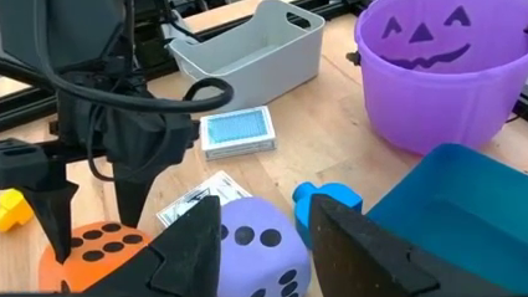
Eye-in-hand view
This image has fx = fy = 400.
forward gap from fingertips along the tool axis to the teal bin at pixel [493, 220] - 22.9 centimeters.
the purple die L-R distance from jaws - 2.0 centimeters to the right.
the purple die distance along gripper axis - 15.3 centimeters.
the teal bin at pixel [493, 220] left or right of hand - Right.
